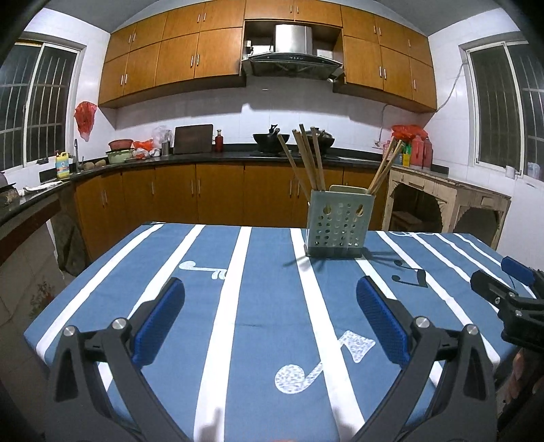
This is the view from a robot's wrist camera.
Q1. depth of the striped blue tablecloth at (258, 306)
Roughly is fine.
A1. about 29 cm

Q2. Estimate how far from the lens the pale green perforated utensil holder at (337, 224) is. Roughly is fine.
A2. about 41 cm

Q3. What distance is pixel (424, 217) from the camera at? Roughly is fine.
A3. about 136 cm

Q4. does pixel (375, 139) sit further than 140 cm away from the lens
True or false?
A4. true

